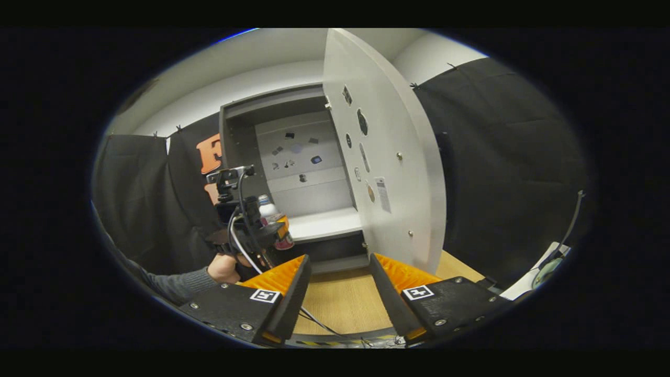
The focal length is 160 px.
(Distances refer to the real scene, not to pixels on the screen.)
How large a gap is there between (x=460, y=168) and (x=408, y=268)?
1.104m

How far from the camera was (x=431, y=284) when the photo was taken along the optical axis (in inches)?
2.75

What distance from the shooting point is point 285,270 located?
0.117 m

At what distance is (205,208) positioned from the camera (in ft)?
2.742

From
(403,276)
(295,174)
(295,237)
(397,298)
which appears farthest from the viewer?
(295,174)

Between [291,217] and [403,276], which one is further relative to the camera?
[291,217]

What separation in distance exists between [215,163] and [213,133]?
22.9 cm

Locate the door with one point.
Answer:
(388,156)

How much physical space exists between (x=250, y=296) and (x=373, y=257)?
117 millimetres

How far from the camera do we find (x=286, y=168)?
30.54 inches

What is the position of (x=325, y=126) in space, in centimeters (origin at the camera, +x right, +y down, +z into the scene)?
(-5.3, -43.9, 74.3)

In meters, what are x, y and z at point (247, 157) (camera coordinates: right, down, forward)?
(-0.357, -0.199, 0.545)

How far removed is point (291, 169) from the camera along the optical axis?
0.783m

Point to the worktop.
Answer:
[335,303]

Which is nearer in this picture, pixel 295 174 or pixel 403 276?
pixel 403 276

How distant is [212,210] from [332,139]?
98.2 cm

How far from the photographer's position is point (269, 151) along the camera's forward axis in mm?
721

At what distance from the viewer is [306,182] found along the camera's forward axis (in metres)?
0.825

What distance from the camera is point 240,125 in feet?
1.543
